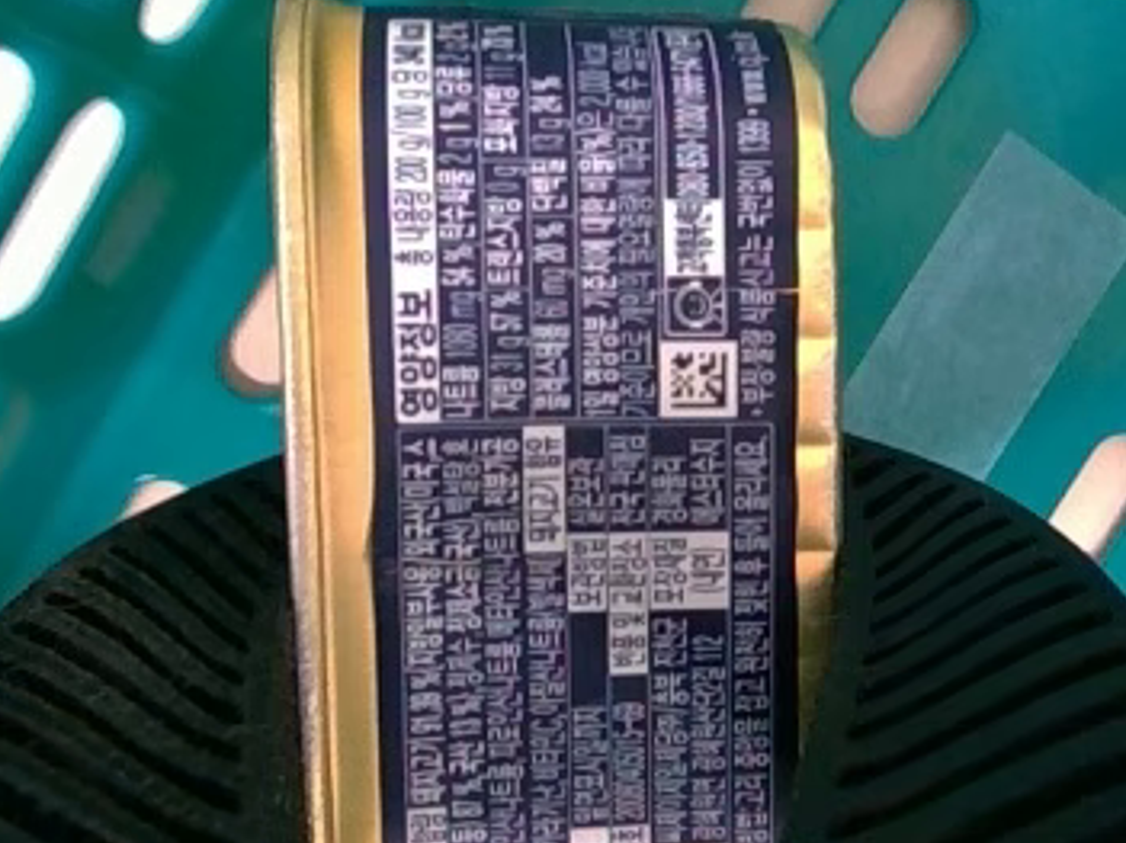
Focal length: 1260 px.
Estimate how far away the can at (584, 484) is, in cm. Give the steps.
True span ≈ 4.7 cm
Endpoints: (286, 496), (837, 475)
Apparent span = √((837 − 286)² + (496 − 475)²) = 551 px
Depth = focal length × true span / apparent span = 1260 × 4.7 / 551 = 10.7 cm
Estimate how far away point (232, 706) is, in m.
0.093
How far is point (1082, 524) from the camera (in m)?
0.182
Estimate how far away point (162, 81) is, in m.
0.136
